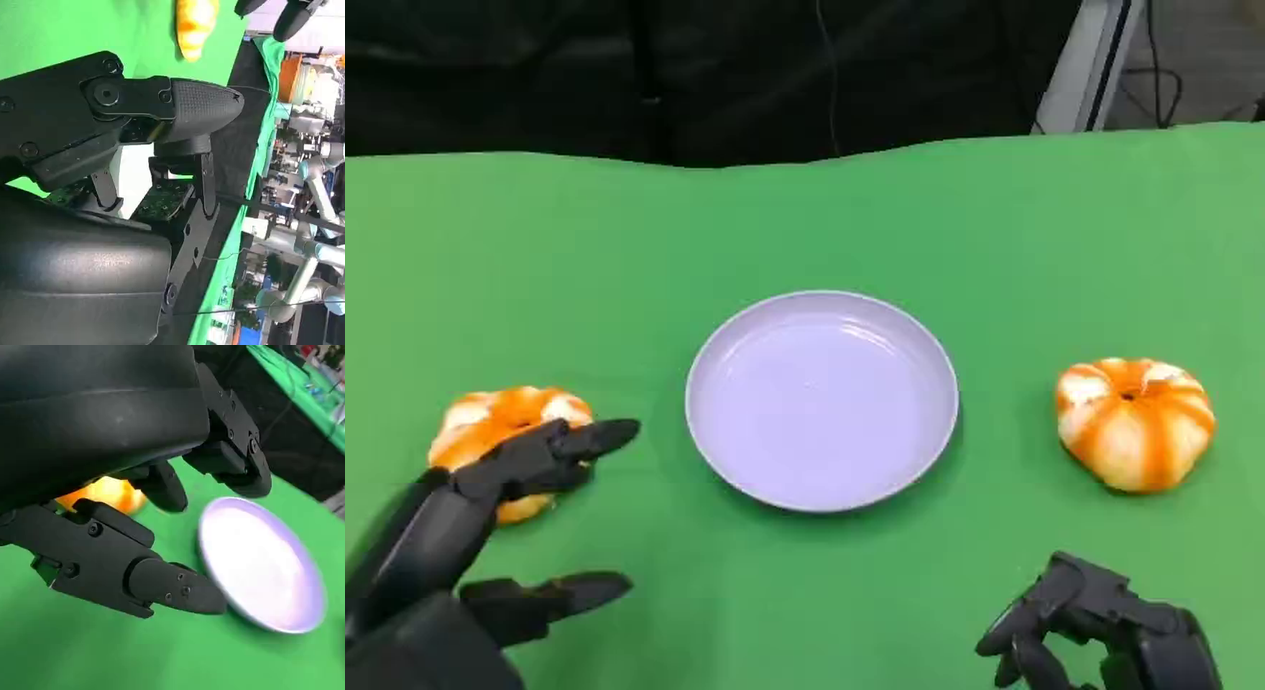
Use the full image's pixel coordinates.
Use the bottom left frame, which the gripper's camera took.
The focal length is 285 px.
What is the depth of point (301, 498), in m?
0.604
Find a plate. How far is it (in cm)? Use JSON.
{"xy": [269, 575], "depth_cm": 37.4}
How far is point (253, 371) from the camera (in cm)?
88.0
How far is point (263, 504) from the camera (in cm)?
49.3
